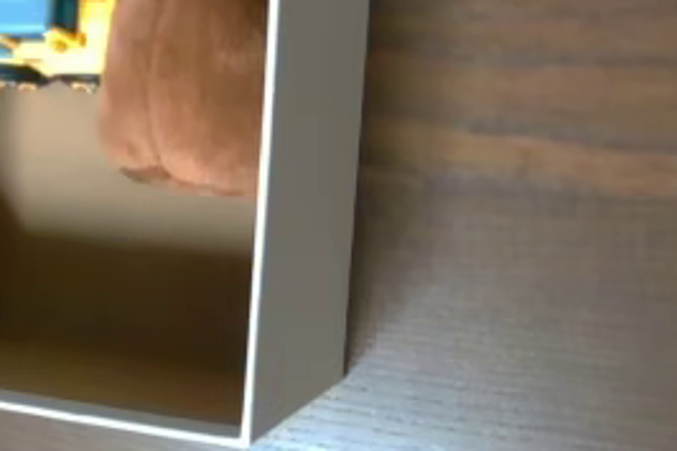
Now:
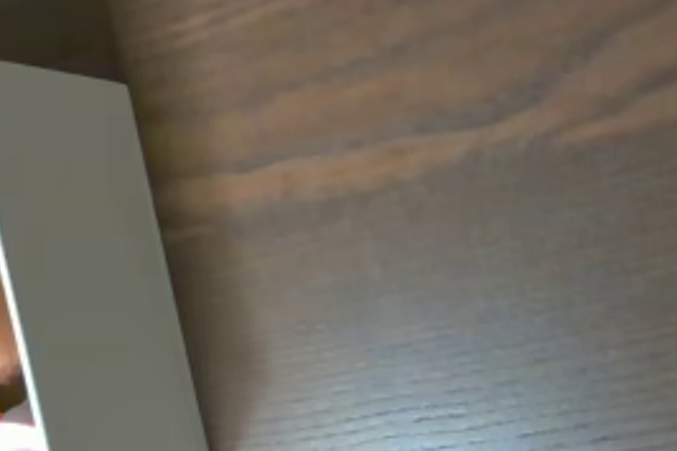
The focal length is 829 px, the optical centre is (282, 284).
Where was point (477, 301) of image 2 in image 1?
out of view
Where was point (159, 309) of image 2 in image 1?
[341, 248]
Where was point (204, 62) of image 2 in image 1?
[476, 2]
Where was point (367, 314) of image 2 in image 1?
[564, 324]
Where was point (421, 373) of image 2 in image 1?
[601, 401]
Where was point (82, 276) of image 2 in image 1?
[310, 192]
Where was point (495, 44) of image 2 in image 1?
out of view
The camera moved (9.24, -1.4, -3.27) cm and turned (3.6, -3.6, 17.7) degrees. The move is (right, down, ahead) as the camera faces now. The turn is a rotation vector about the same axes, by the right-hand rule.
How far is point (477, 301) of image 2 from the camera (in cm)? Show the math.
Same point in image 1: out of view, so can't triangulate
Depth: about 31.6 cm
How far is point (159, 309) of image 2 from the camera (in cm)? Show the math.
Same point in image 1: (341, 248)
Lens distortion: small
Without the rotation = (341, 248) rotated by (-3.6, 3.6, -17.7) degrees = (387, 275)
Disparity in x = 387 - 159 = 228 px
Pixels from centre = 387 - 282 = 105 px
Depth = (focal length * move right - pixels from centre * move ahead) / disparity = (829 * 9.24 - 105 * (-3.27)) / 228 = (7659.96 - (-343.35)) / 228 = 8003.31 / 228 = 35.1 cm
